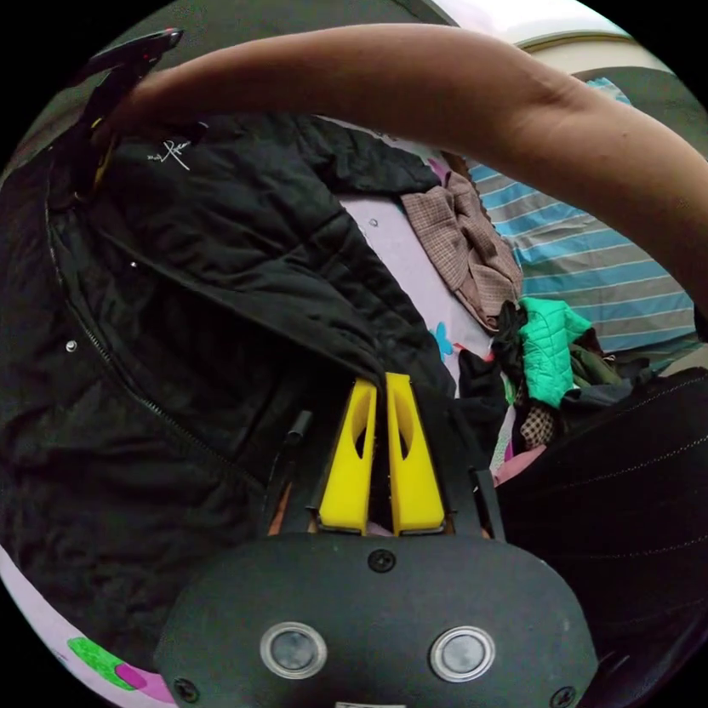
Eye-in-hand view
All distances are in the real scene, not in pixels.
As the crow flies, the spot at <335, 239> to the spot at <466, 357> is 0.29 m.
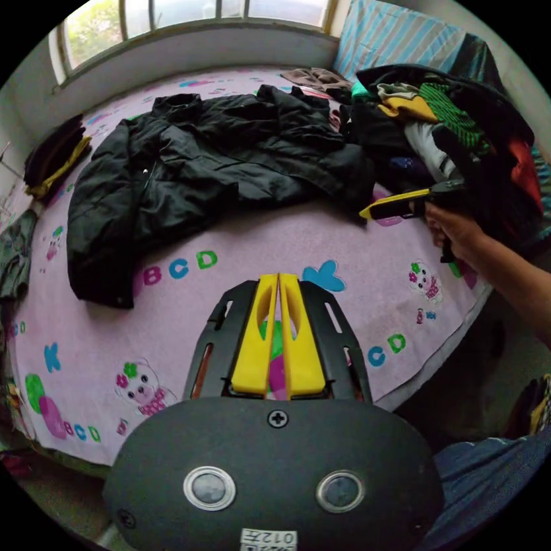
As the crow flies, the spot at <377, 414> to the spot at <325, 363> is 0.03 m.
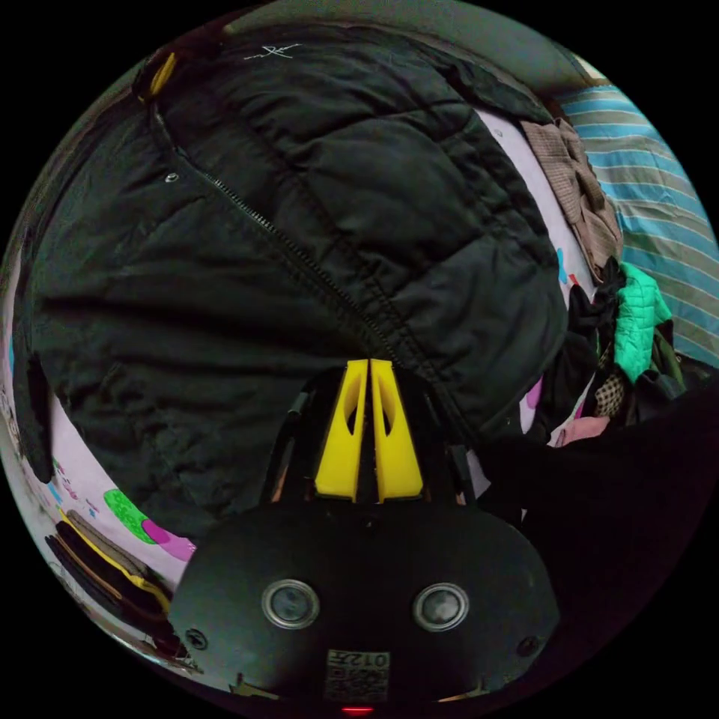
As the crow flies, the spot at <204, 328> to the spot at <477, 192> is 0.23 m.
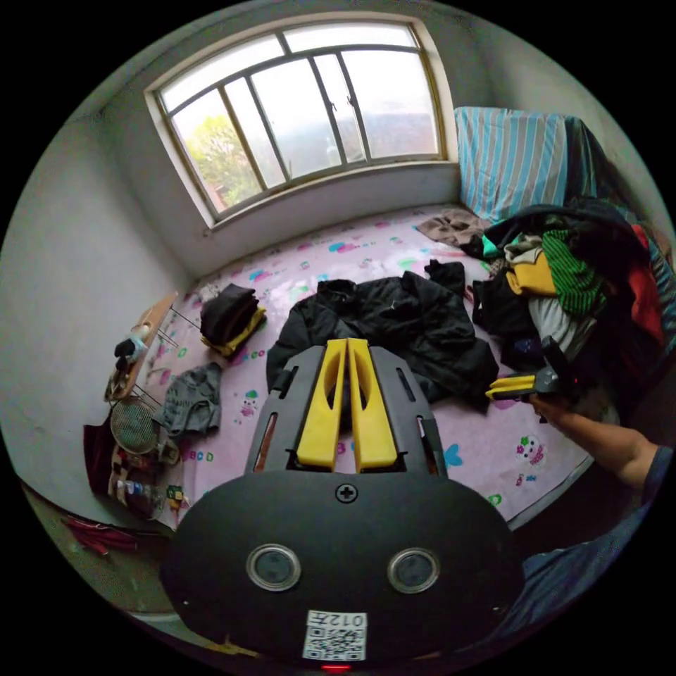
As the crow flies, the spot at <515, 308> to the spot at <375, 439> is 0.76 m.
